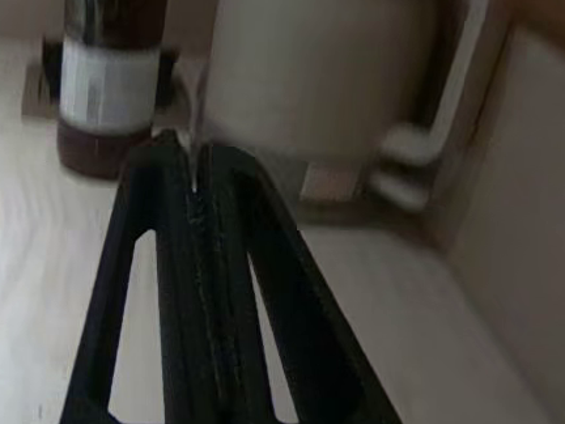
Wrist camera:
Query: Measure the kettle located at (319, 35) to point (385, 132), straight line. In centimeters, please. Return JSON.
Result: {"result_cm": 7.5}
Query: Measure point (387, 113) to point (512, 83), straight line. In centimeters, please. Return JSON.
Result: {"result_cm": 7.4}
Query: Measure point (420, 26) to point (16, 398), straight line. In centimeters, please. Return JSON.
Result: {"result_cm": 30.7}
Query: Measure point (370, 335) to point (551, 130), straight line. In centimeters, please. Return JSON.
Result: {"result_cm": 13.7}
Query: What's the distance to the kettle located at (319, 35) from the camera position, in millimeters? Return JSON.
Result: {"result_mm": 491}
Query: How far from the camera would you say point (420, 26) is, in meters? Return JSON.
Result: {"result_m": 0.505}
